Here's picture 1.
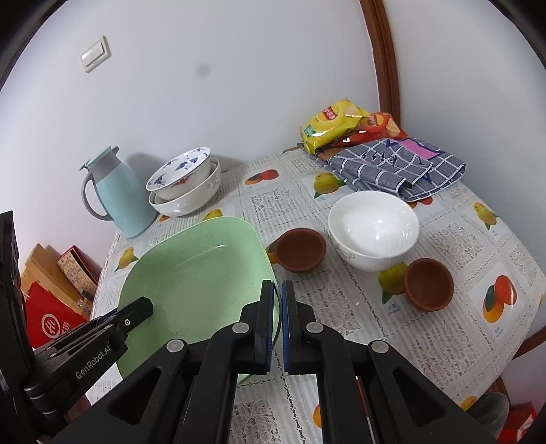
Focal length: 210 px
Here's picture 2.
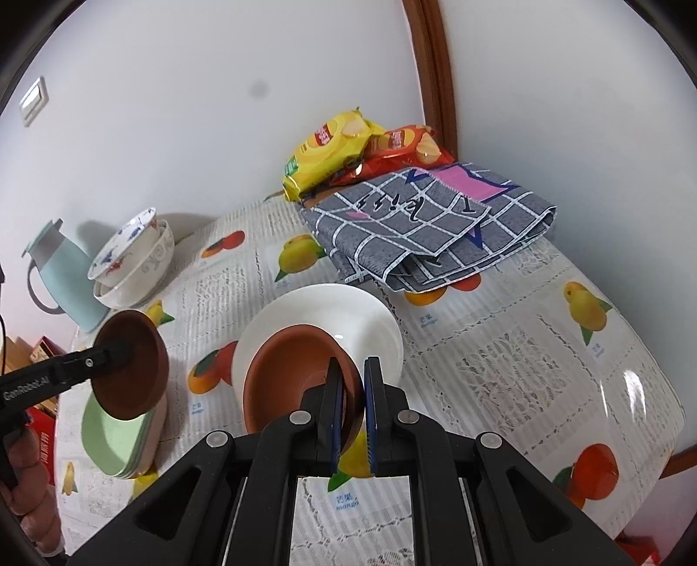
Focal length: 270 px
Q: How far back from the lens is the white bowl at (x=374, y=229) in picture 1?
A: Roughly 29.0 cm
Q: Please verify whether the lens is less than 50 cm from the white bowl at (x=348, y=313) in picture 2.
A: Yes
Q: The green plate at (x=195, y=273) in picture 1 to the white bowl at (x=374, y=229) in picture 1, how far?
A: Roughly 24.9 cm
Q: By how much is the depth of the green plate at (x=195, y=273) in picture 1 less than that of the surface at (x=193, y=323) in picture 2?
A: 11.1 cm
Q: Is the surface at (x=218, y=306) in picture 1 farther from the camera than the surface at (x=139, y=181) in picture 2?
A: No
